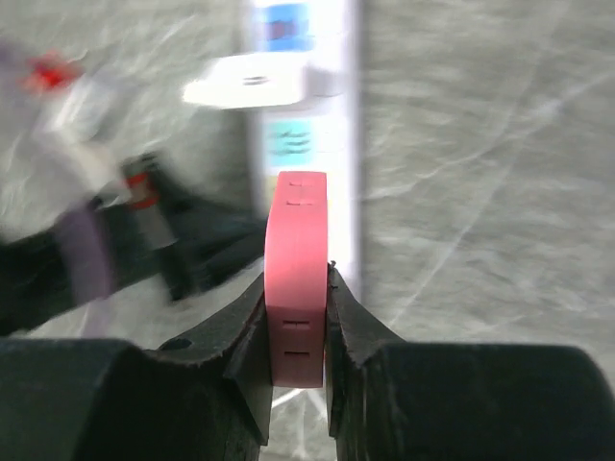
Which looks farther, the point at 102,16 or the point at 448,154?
the point at 102,16

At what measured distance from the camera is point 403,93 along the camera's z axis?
0.985 feet

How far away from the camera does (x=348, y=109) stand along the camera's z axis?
0.283 meters

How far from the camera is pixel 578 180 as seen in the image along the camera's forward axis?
0.289 meters

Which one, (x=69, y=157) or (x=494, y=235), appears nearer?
(x=494, y=235)

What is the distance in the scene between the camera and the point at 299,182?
12.5 centimetres

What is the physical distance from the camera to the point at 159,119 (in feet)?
1.142

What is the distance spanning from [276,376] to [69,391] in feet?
0.154

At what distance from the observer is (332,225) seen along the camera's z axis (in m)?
0.305

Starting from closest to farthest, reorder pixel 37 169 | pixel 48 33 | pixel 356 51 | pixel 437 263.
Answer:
1. pixel 356 51
2. pixel 437 263
3. pixel 48 33
4. pixel 37 169

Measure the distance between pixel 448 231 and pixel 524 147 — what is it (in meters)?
0.087

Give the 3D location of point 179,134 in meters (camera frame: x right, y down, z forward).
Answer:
(-0.125, -0.087, 0.348)

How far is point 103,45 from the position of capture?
1.124ft

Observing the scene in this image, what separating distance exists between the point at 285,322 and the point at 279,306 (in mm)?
13

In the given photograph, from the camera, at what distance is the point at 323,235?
106mm

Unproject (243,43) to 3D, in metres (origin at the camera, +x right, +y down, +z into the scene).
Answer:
(-0.060, -0.156, 0.317)

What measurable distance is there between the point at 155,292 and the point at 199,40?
0.249m

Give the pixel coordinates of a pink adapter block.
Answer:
(295, 250)
